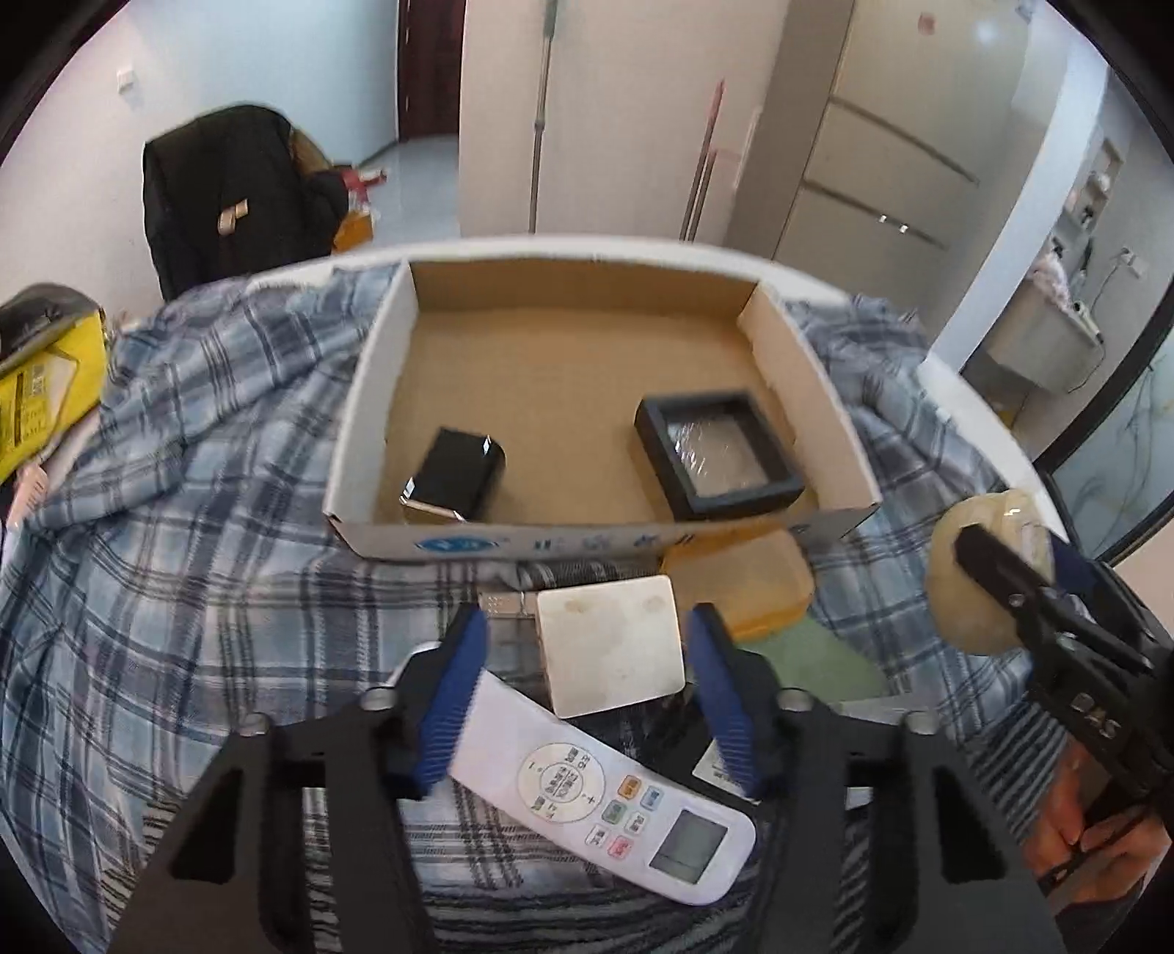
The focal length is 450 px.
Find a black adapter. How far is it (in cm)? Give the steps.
Location: (455, 472)
Endpoints: (422, 460), (494, 490)
Apparent span = √((494 − 422)² + (490 − 460)²) = 78 px
True span ≈ 3.2 cm
Depth = focal length × true span ÷ apparent span = 450 × 3.2 ÷ 78 = 18.5 cm
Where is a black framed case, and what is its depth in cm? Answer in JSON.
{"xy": [716, 451], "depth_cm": 23.2}
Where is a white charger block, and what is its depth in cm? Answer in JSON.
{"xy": [608, 652], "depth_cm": 14.9}
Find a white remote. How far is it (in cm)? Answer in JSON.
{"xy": [608, 792], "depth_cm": 12.8}
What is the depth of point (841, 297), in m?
0.392
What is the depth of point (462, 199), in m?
1.276
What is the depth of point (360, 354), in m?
0.249
